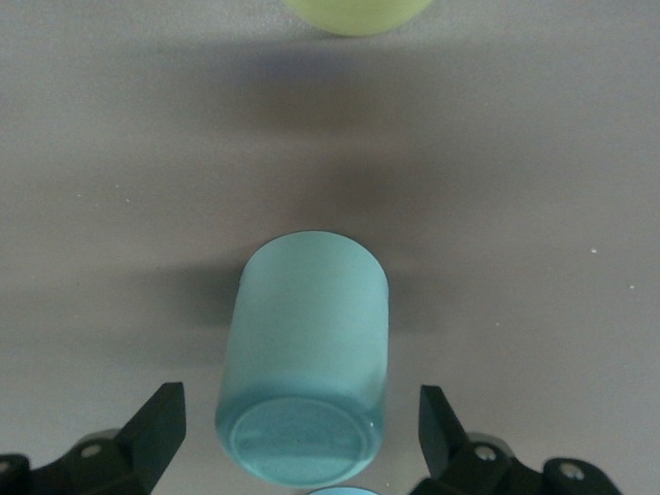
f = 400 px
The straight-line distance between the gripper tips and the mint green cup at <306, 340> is 45 millimetres.
